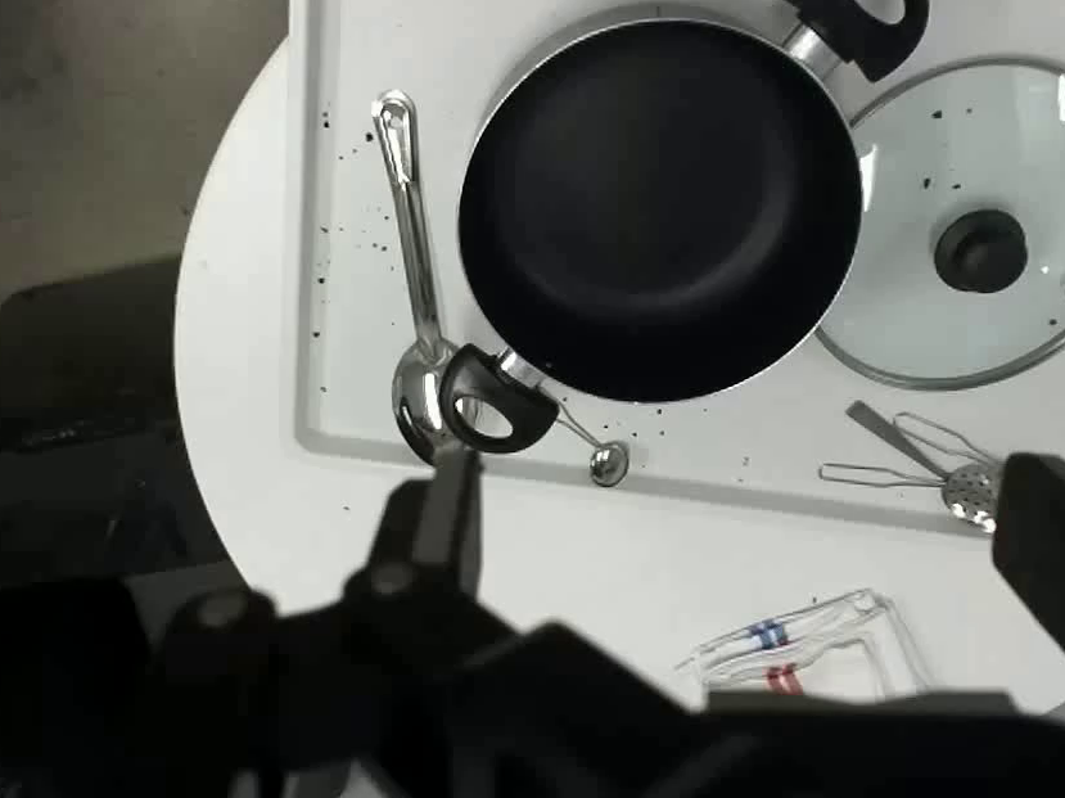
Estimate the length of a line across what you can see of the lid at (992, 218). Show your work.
Real size: about 24.9 cm
Edges: (964, 387), (1020, 60)
Apparent size = sqrt((1020 - 964)^2 + (387 - 60)^2) = 332 px
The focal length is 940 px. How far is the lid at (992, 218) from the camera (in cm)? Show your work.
Distance = focal length * real size / apparent size = 940 * 24.9 / 332 = 70.5 cm
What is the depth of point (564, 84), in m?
0.636
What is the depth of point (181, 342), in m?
0.753
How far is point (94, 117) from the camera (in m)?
1.470
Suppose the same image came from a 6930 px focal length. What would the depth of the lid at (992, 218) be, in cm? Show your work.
Distance = focal length * real size / apparent size = 6930 * 24.9 / 332 = 519.8 cm
